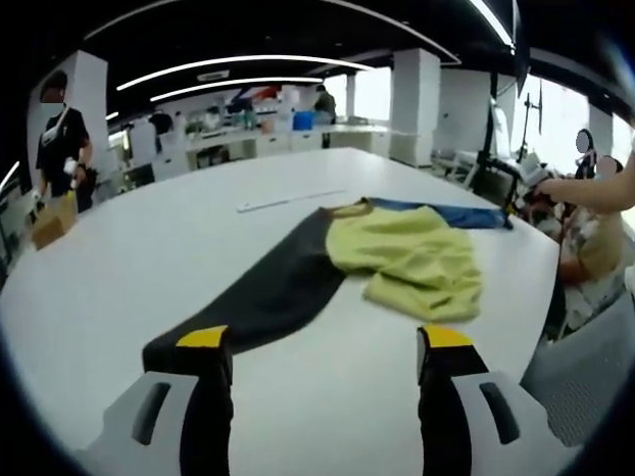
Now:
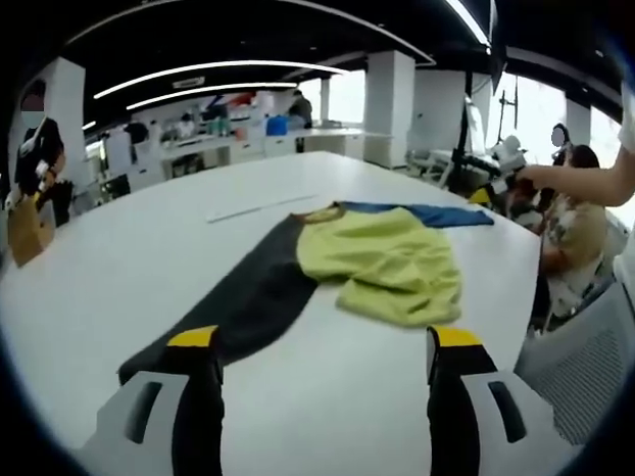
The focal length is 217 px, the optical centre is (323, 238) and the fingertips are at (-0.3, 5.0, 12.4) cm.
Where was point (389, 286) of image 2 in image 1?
[414, 281]
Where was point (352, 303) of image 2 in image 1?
[378, 296]
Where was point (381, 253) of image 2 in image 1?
[407, 250]
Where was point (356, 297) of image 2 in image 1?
[382, 290]
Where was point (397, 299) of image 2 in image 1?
[421, 295]
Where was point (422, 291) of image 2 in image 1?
[444, 288]
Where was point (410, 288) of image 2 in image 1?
[434, 285]
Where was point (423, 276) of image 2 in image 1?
[446, 274]
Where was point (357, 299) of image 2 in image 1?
[383, 292]
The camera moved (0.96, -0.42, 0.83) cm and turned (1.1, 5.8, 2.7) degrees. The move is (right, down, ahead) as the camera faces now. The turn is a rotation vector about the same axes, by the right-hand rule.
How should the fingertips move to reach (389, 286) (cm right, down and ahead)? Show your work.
Same point in image 1: (414, 281)
Lens distortion: small
Corrected for the turn = (414, 281) rotated by (-1.1, -5.8, -2.7) degrees = (391, 280)
Disparity in y = 280 − 286 = -6 px, too small to triangulate
Estimated depth ≈ 26.3 cm
Right of the camera ≈ 8.4 cm
Down from the camera ≈ 6.1 cm
From the fingertips = (right, down, depth) − fingertips = (8.4, 6.1, 26.3) − (-0.3, 5.0, 12.4) = (8.7, 1.1, 13.9) cm
Would the fingertips close on that exact spot? no
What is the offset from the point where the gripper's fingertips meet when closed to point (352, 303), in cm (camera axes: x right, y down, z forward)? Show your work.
Same point in image 1: (378, 296)
Lens distortion: small
Corrected for the turn = (378, 296) rotated by (-1.1, -5.8, -2.7) degrees = (358, 297)
Disparity in x = 358 − 352 = 6 px, too small to triangulate
Estimated depth ≈ 25.1 cm
Right of the camera ≈ 3.5 cm
Down from the camera ≈ 7.8 cm
From the fingertips = (right, down, depth) − fingertips = (3.5, 7.8, 25.1) − (-0.3, 5.0, 12.4) = (3.8, 2.8, 12.7) cm
Would the fingertips close on that exact spot? no
